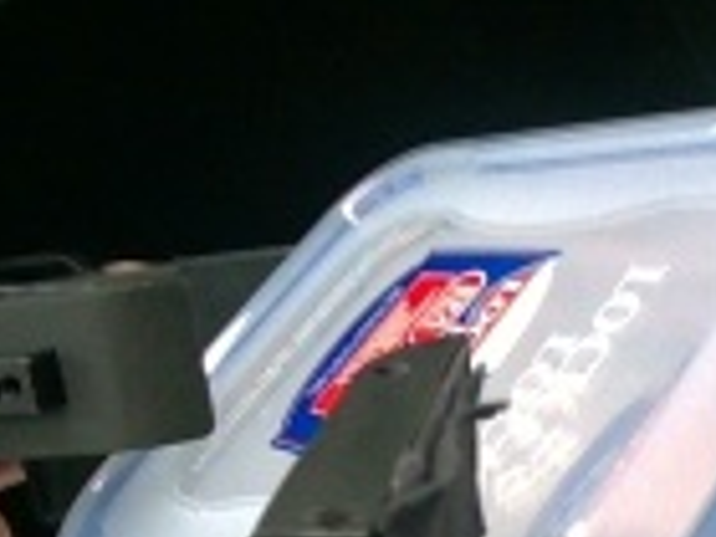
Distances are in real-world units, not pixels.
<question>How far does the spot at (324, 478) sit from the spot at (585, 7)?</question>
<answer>137 centimeters.</answer>
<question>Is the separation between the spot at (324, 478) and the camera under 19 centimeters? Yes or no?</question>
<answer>Yes.</answer>
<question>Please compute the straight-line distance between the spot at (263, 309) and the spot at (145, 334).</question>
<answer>6 centimeters.</answer>
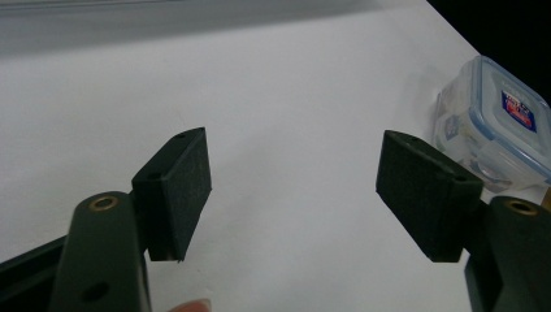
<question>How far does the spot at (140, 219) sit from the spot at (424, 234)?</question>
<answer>8 centimeters.</answer>
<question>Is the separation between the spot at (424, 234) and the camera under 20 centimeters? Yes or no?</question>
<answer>Yes.</answer>
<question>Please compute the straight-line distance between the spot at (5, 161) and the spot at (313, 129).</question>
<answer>18 centimeters.</answer>
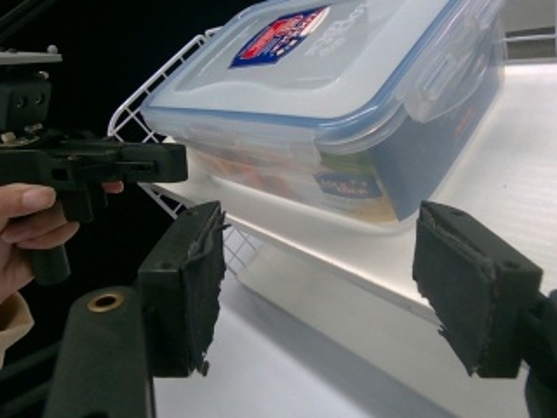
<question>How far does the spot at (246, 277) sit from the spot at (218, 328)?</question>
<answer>7 centimeters.</answer>
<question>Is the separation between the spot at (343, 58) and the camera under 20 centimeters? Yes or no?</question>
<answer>Yes.</answer>
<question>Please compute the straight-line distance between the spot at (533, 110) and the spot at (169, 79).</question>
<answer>22 centimeters.</answer>
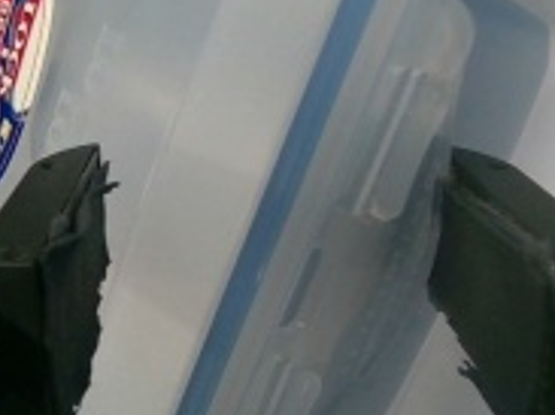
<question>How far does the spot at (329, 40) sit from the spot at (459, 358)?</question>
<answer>9 centimeters.</answer>
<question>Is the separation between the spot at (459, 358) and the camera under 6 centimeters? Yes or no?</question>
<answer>No.</answer>
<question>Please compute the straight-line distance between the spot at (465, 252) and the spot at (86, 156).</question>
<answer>5 centimeters.</answer>
